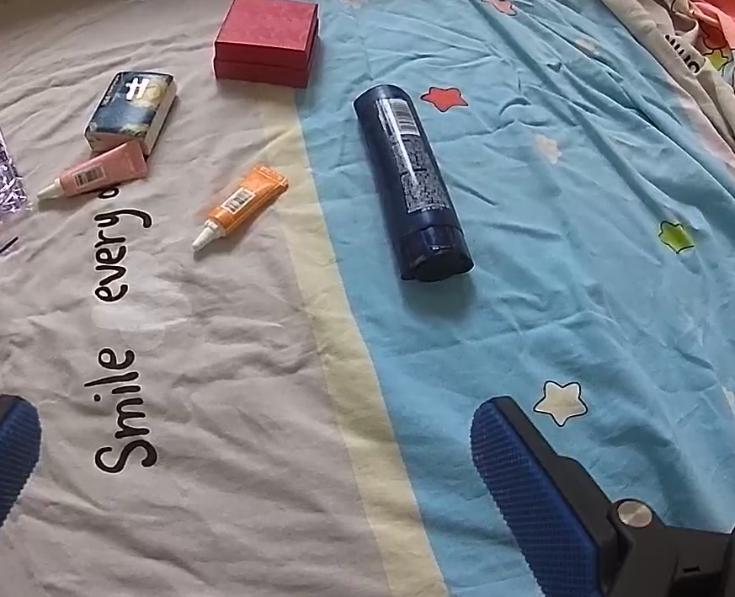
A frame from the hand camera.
<question>The spot at pixel 174,473 is how far from the camera? I need it in centimetres. Roughly is fine.</question>
<answer>24 centimetres</answer>
<question>Relative to the camera, is the spot at pixel 396,49 nearer than the spot at pixel 611,262? Reply YES or NO.</question>
<answer>NO</answer>
<question>What is the distance between the camera and the spot at pixel 17,214? I need it in centimetres. Roughly is fine.</question>
<answer>28 centimetres</answer>
